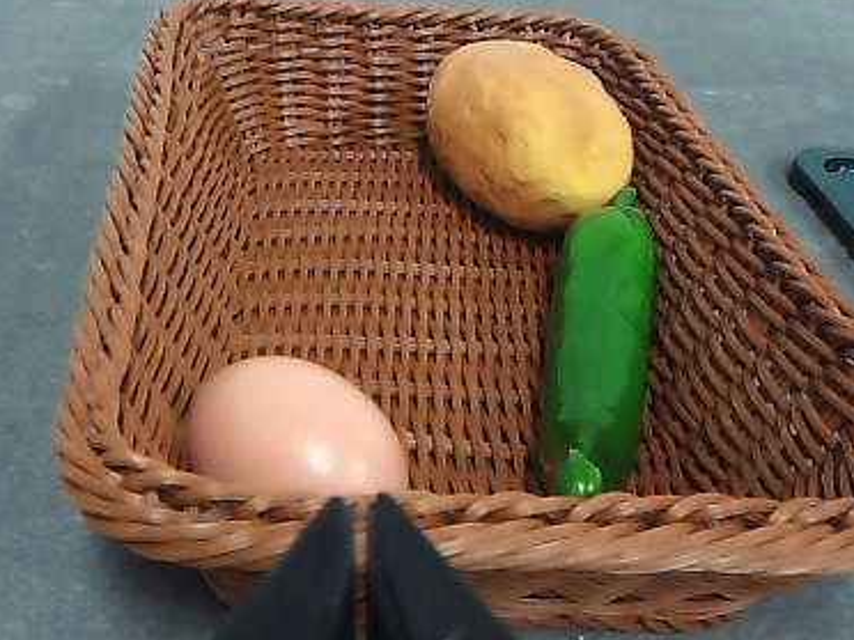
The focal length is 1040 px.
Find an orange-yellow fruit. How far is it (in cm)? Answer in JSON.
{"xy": [529, 131], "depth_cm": 36.0}
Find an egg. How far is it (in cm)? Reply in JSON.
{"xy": [292, 427], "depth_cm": 23.8}
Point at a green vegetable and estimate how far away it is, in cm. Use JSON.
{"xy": [598, 345], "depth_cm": 29.7}
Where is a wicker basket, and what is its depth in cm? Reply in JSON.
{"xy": [138, 299], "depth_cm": 25.0}
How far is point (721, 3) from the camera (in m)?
0.70
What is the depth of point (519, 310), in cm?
35.6
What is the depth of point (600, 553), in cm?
20.3
